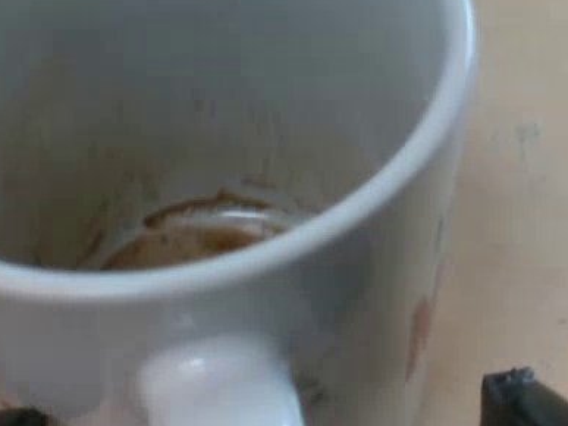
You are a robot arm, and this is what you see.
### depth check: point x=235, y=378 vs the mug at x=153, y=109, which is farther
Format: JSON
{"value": "mug at x=153, y=109"}

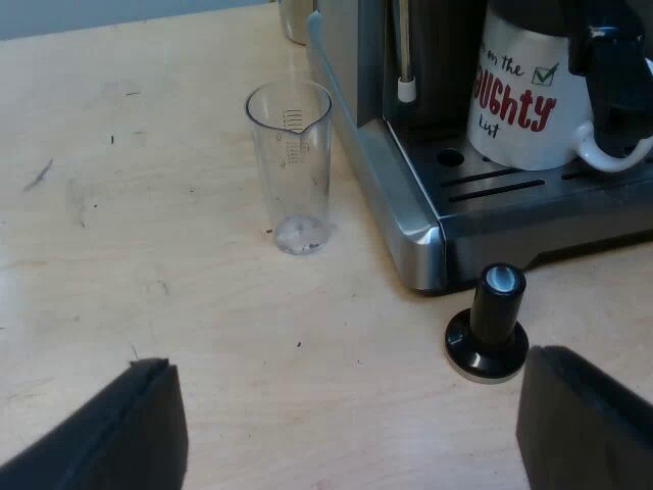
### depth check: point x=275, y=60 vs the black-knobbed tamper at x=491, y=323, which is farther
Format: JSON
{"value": "point x=275, y=60"}

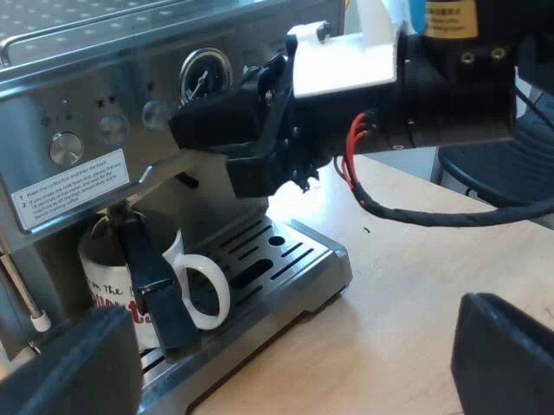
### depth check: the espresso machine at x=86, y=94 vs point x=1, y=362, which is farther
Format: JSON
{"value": "point x=1, y=362"}

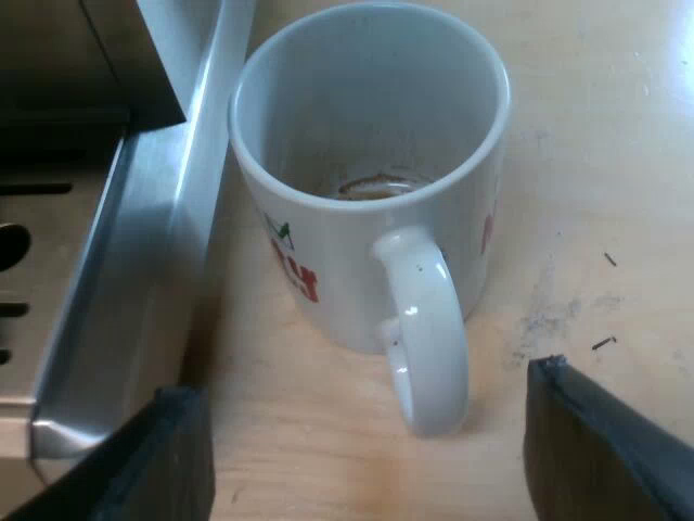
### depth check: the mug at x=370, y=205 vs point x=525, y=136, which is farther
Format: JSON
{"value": "point x=525, y=136"}

